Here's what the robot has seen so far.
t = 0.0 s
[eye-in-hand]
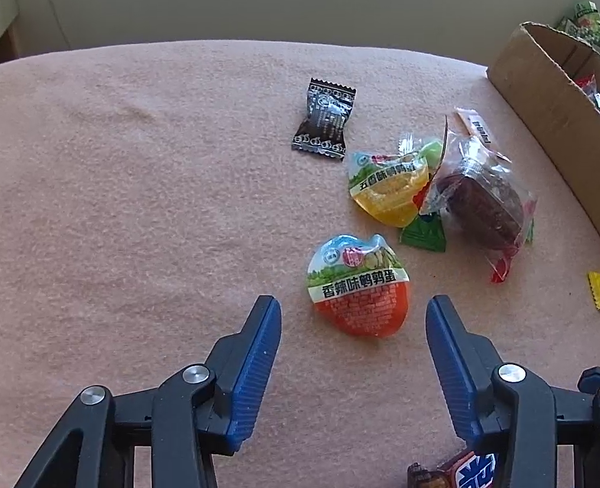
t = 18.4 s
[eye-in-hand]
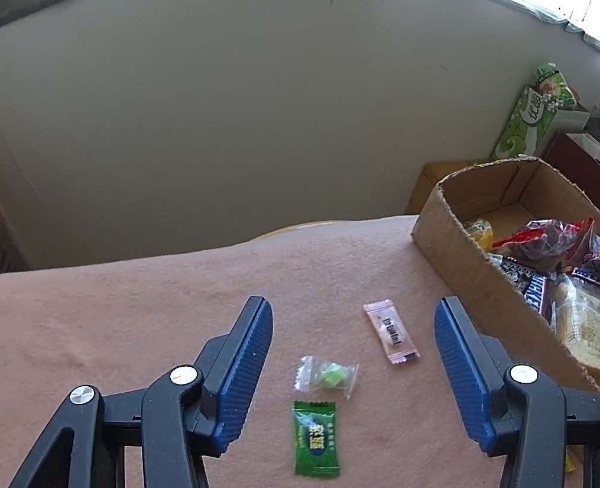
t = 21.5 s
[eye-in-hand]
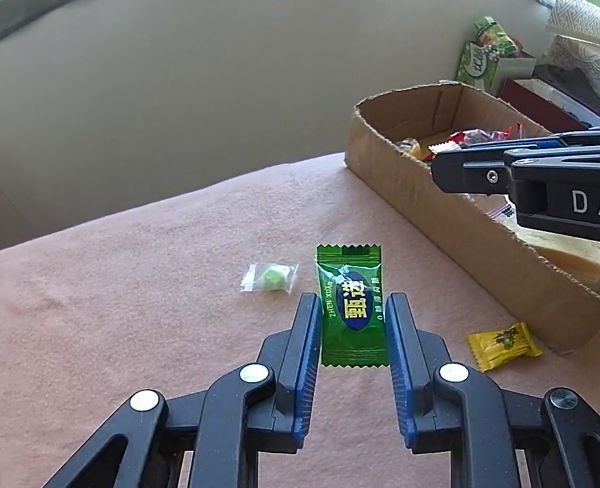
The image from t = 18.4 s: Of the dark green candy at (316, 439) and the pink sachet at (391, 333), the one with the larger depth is the pink sachet.
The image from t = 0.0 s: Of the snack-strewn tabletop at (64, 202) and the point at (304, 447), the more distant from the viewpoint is the snack-strewn tabletop at (64, 202).
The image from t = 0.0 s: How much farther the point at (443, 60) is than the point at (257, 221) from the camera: 10.0 cm.
